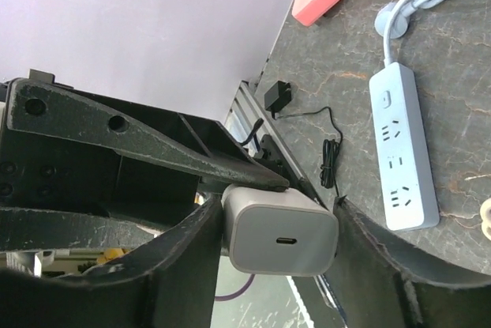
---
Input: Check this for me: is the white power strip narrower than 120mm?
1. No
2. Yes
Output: 2
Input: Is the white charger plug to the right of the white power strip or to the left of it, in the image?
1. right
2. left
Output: 2
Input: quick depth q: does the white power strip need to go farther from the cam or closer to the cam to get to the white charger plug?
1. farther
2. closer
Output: 2
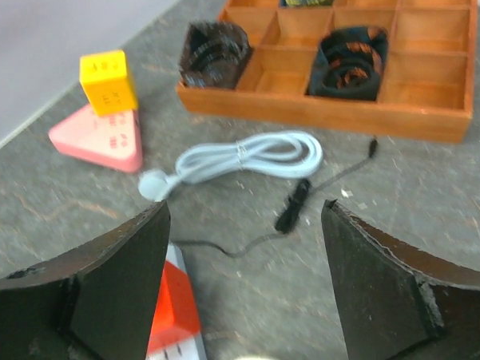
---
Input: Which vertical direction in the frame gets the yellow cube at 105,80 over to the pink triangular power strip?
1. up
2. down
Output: 2
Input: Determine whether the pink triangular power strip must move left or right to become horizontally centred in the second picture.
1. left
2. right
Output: 2
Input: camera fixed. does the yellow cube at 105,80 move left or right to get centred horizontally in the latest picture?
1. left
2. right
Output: 2
